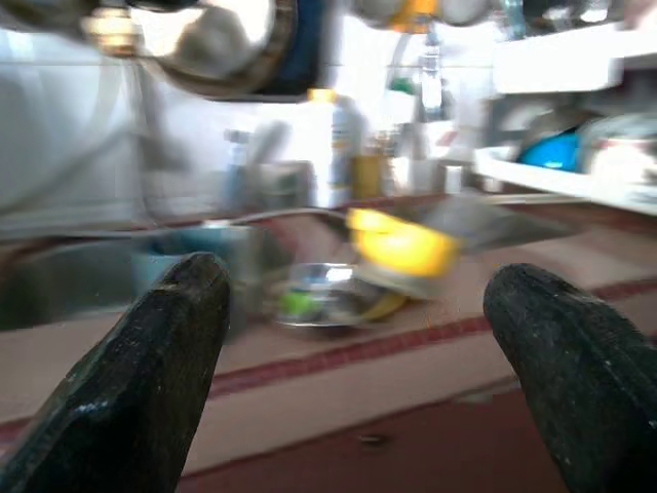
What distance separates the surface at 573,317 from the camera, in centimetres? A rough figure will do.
around 7 centimetres

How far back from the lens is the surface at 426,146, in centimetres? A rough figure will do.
around 94 centimetres

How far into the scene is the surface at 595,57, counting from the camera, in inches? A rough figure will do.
around 26 inches

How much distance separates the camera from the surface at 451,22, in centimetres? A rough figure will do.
around 87 centimetres

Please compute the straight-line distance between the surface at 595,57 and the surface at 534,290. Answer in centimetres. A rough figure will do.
around 77 centimetres

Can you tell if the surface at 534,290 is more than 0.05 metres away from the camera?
yes

